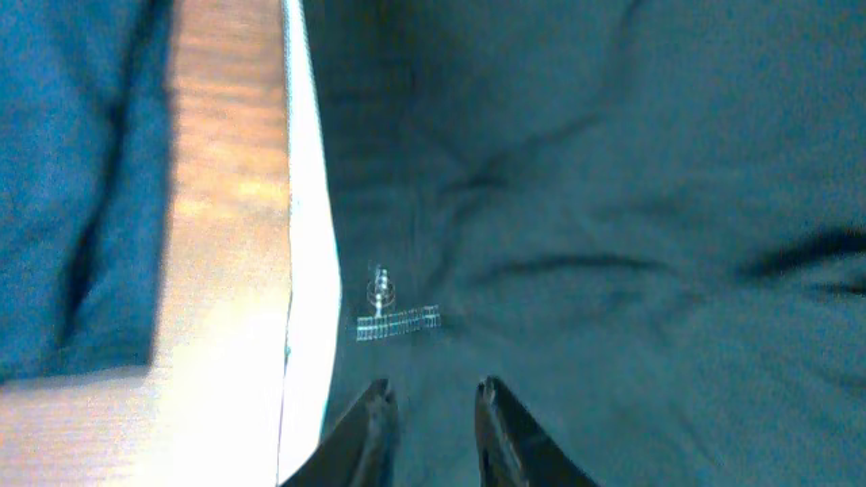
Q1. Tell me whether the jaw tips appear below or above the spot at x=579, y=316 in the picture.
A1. Below.

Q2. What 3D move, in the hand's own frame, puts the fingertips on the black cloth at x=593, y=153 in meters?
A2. 0.095 meters to the right, 0.005 meters up and 0.191 meters forward.

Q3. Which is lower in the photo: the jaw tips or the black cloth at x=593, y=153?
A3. The jaw tips.

